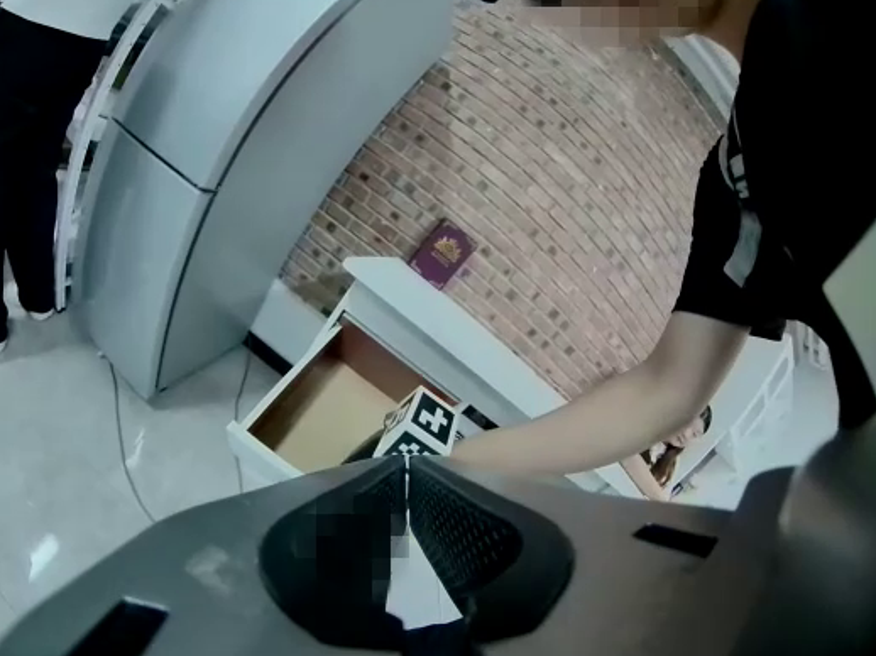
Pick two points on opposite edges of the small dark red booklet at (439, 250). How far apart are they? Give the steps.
Actual span ≈ 15.3 cm
Endpoints: (427, 240), (459, 267)
Apparent span = √((459 − 427)² + (267 − 240)²) = 42 px
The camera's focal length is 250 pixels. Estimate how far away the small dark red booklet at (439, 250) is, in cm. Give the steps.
Distance from the camera = focal length × actual span / apparent span = 250 × 15.3 / 42 = 91.1 cm
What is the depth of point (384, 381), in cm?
56.2
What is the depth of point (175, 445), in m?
0.588
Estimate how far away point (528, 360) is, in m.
1.037
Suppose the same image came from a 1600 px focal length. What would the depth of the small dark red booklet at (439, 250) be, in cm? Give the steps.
Distance from the camera = focal length × actual span / apparent span = 1600 × 15.3 / 42 = 582.9 cm
